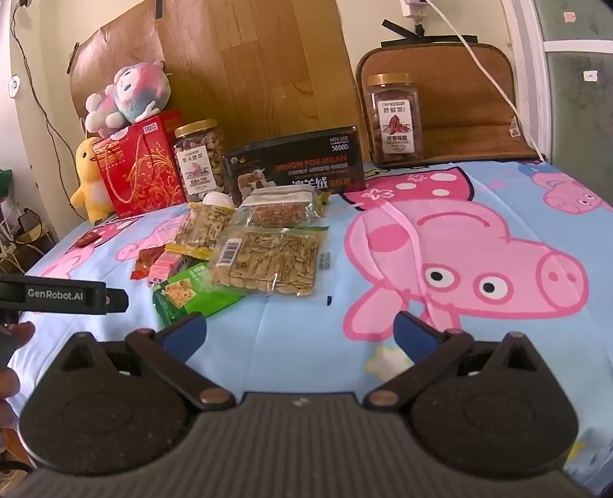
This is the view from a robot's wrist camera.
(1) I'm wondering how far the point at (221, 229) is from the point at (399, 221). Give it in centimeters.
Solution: 18.9 cm
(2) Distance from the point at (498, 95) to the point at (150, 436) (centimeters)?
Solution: 72.3 cm
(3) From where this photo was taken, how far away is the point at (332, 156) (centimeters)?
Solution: 37.3 cm
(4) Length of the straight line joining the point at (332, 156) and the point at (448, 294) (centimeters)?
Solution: 25.5 cm
